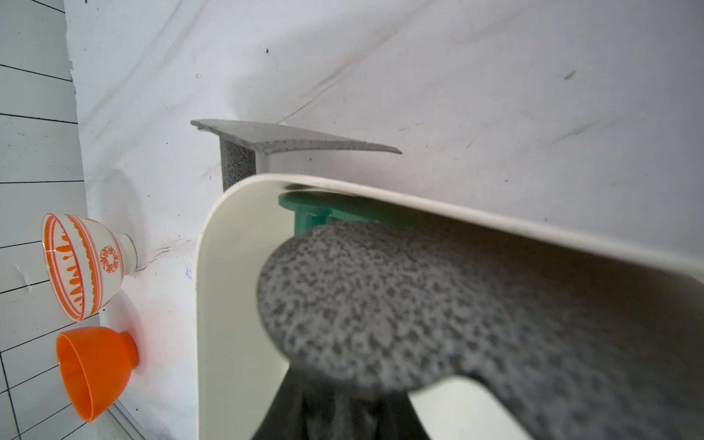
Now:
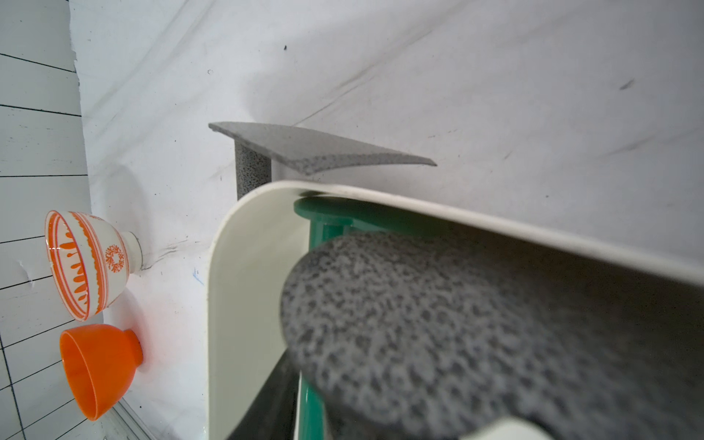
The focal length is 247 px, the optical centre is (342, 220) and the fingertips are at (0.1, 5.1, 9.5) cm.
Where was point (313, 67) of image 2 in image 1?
[293, 68]
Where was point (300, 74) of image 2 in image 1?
[281, 75]
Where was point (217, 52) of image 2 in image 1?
[205, 57]
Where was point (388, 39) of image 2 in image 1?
[360, 40]
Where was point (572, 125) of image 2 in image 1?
[525, 113]
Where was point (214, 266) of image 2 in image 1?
[201, 259]
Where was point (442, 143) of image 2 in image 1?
[411, 135]
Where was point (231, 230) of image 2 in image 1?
[217, 223]
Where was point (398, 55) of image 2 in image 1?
[369, 55]
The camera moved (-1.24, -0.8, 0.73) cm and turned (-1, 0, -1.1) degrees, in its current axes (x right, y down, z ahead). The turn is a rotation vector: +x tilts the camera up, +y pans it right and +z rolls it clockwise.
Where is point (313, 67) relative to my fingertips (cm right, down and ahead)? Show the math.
Match in image 1: (293, 68)
Lens distortion: small
With the camera's turn undone = (293, 68) rotated by (1, 0, 1.1) degrees = (295, 61)
Disparity in x = 295 - 313 = -18 px
Pixels from centre = 295 - 342 = -47 px
Depth = (focal length * move right - pixels from centre * move ahead) / disparity = (247 * (-1.24) - (-47) * 0.73) / (-18) = (-306.28 - (-34.31)) / (-18) = -271.97 / (-18) = 15.1 cm
Right of the camera ≈ -1.8 cm
Down from the camera ≈ -8.7 cm
From the fingertips = (right, down, depth) - fingertips = (-1.8, -8.7, 15.1) - (0.1, 5.1, 9.5) = (-1.9, -13.8, 5.6) cm
If I closed now, would that point be between the fingertips? no
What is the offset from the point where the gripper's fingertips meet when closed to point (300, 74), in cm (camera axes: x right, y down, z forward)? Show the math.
Match in image 1: (281, 75)
Lens distortion: small
With the camera's turn undone = (281, 75) rotated by (1, 0, 1.1) degrees = (283, 68)
Disparity in x = 283 - 300 = -17 px
Pixels from centre = 283 - 342 = -59 px
Depth = (focal length * move right - pixels from centre * move ahead) / disparity = (247 * (-1.24) - (-59) * 0.73) / (-17) = (-306.28 - (-43.07)) / (-17) = -263.21 / (-17) = 15.5 cm
Right of the camera ≈ -2.7 cm
Down from the camera ≈ -8.5 cm
From the fingertips = (right, down, depth) - fingertips = (-2.7, -8.5, 15.5) - (0.1, 5.1, 9.5) = (-2.8, -13.6, 6.0) cm
If I closed now, would that point be between the fingertips? no
